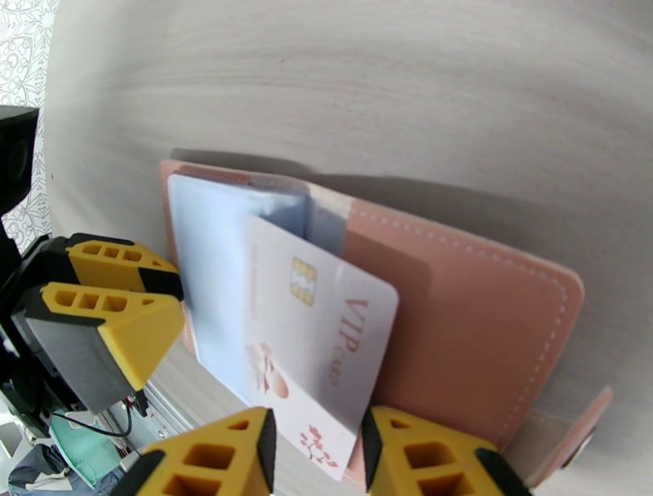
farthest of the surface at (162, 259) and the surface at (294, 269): surface at (162, 259)
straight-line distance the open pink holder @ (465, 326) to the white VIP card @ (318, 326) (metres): 0.037
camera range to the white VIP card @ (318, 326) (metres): 0.087
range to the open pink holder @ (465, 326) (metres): 0.071
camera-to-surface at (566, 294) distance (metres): 0.056
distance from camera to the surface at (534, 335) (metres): 0.062
